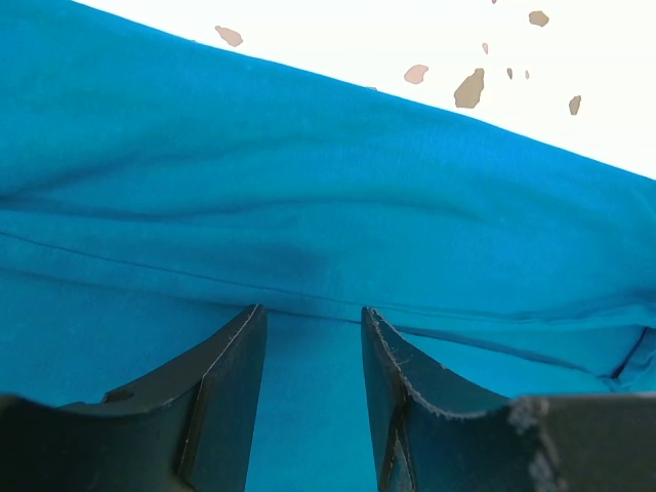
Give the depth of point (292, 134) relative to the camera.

16.8 cm

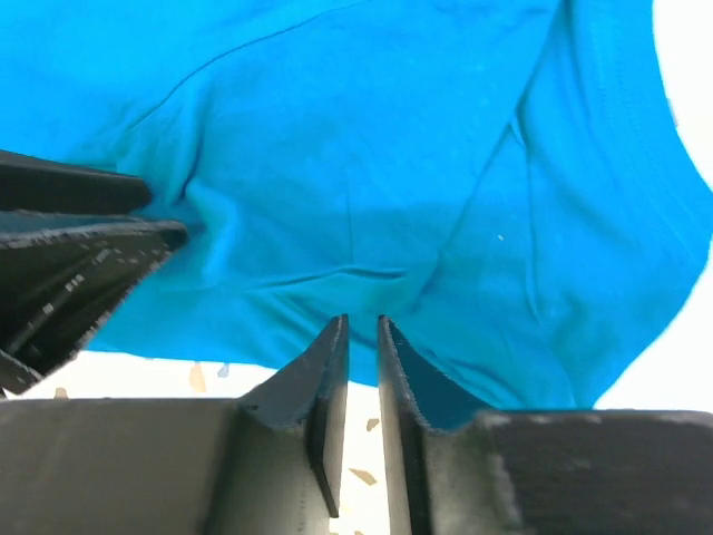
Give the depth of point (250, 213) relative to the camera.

21.6 cm

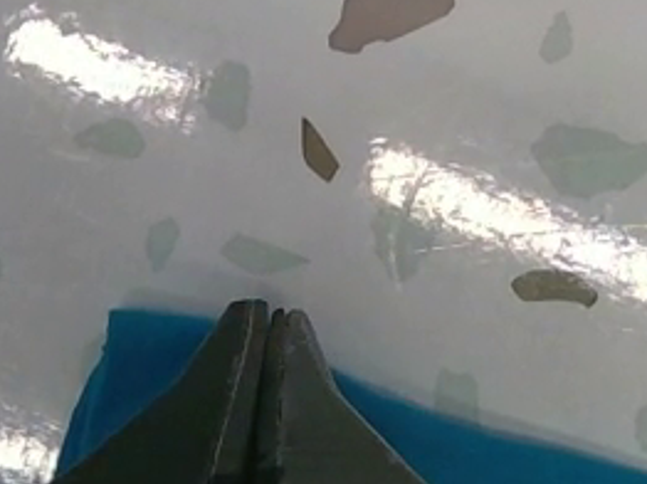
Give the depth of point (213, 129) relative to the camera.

15.5 cm

